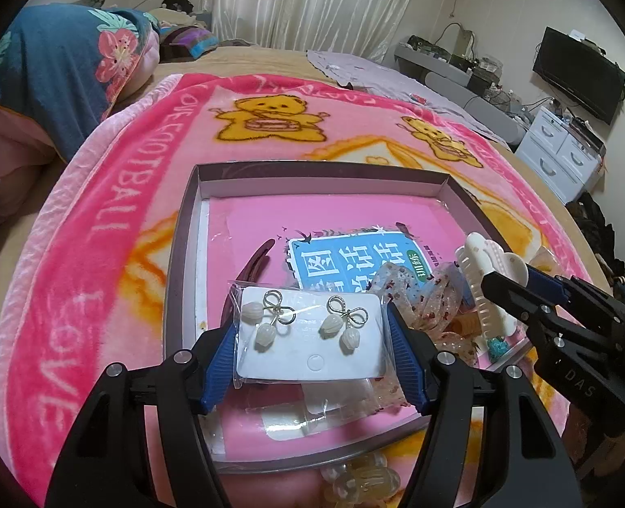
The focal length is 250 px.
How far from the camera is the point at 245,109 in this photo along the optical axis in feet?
1.22

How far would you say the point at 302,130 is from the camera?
0.35 metres

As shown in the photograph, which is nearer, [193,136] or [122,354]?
[122,354]

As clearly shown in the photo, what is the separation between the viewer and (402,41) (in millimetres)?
1923

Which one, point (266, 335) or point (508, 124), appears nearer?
point (266, 335)

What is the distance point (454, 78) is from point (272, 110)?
2205 mm

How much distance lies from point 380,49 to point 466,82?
3.437 feet

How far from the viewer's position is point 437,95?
982mm

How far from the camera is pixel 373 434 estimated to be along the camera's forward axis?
12.0 centimetres

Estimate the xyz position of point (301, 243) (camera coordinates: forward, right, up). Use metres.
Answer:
(0.209, -0.009, 0.009)

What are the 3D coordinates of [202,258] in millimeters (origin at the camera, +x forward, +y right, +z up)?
(182, -85, -4)

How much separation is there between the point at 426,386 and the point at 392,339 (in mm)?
35

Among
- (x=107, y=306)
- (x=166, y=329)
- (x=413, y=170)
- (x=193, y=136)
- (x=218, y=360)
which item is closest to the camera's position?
(x=218, y=360)

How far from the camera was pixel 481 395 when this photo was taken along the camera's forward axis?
0.06 m

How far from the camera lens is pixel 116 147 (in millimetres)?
247

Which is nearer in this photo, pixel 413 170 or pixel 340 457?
pixel 340 457

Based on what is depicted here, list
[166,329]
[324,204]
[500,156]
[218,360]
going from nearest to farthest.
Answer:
[218,360] → [166,329] → [324,204] → [500,156]

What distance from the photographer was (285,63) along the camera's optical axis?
2.545ft

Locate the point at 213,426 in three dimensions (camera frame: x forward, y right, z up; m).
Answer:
(0.109, -0.056, -0.098)

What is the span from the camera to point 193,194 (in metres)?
0.19

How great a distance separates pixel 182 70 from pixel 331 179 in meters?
0.81

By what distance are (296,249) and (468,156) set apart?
0.51 meters

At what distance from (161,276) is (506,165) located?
80.9 centimetres
